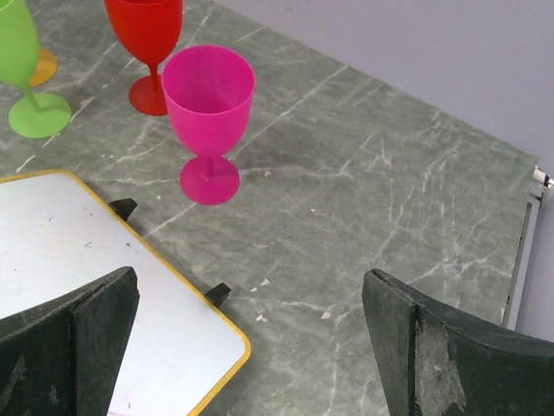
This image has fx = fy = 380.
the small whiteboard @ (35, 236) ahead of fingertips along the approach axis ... 13.2 centimeters
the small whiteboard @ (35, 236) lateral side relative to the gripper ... left
